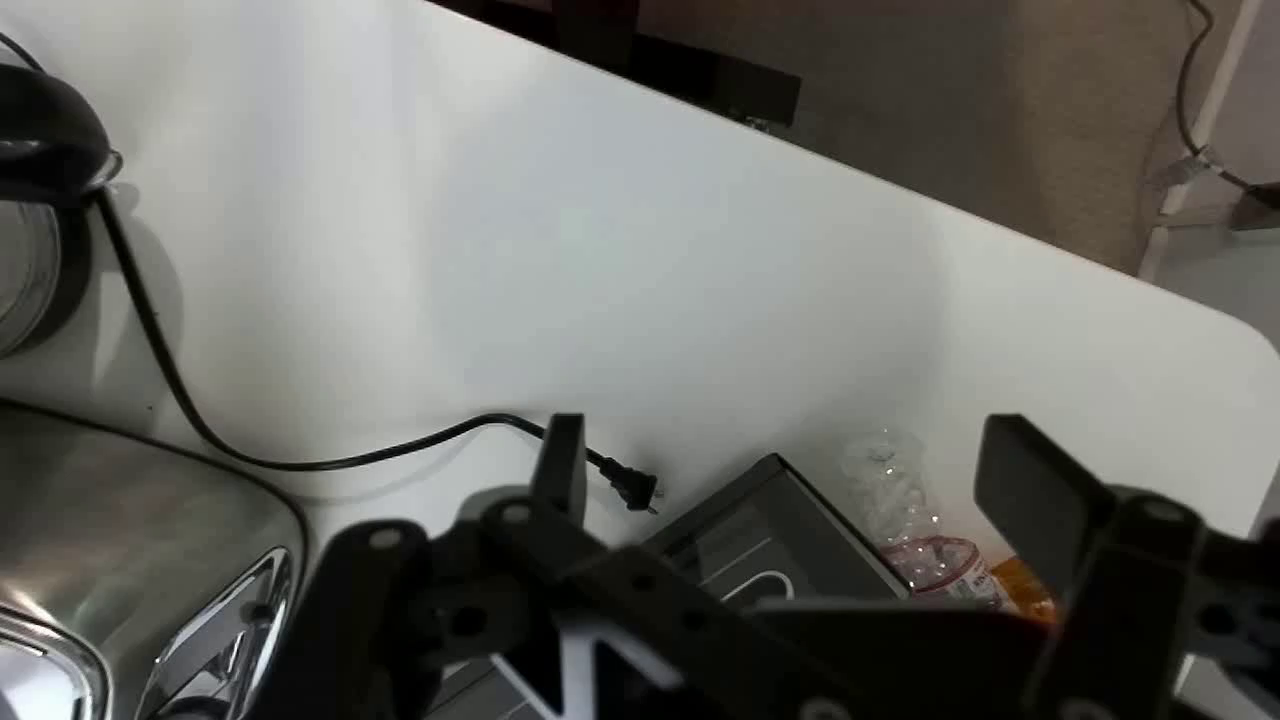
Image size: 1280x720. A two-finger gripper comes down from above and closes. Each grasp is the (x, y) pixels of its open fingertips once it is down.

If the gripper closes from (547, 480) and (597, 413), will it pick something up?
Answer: No

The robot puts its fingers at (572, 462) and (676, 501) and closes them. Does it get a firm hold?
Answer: Yes

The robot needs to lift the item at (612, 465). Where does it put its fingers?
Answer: [[609, 510], [639, 451]]

